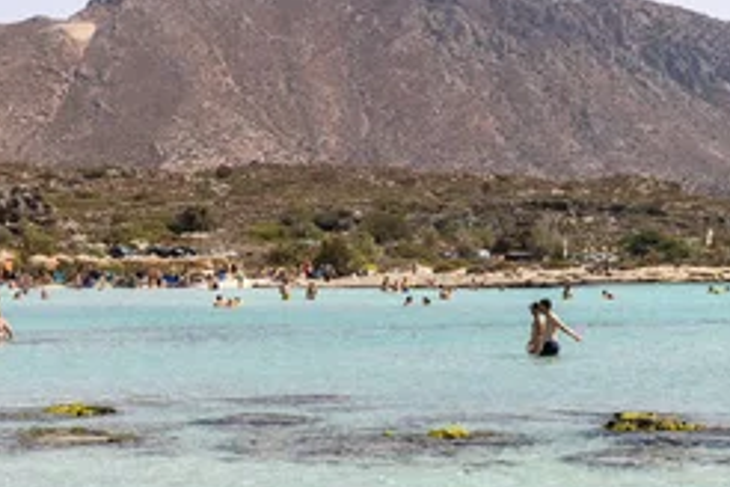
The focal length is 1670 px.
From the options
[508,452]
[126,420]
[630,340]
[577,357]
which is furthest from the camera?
[630,340]

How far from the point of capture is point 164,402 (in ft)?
130

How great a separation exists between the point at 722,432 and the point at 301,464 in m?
8.92

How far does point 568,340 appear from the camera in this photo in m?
67.6

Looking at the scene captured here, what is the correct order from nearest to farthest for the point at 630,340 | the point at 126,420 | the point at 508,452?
the point at 508,452 → the point at 126,420 → the point at 630,340

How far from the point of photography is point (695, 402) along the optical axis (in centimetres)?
3862

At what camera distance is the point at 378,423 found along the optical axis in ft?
111

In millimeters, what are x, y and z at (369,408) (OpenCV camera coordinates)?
(103, 3718, 37524)

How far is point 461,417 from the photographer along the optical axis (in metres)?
35.1

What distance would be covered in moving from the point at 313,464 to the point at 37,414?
36.4 feet

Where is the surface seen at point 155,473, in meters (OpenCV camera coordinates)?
(-3.27, 3.60, 26.15)

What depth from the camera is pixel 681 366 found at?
5198 centimetres

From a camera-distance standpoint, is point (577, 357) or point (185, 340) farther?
point (185, 340)

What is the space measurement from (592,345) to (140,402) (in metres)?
28.3

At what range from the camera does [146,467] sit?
2689cm

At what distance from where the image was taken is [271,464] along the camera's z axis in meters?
27.1

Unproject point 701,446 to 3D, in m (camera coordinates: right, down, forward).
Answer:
(5.86, 3.54, 28.72)

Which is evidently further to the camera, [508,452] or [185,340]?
[185,340]

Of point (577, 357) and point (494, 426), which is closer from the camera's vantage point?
point (494, 426)

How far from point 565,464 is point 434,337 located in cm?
4446

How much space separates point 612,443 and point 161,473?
820 cm

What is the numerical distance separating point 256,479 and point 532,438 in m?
7.25

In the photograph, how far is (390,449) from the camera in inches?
1140
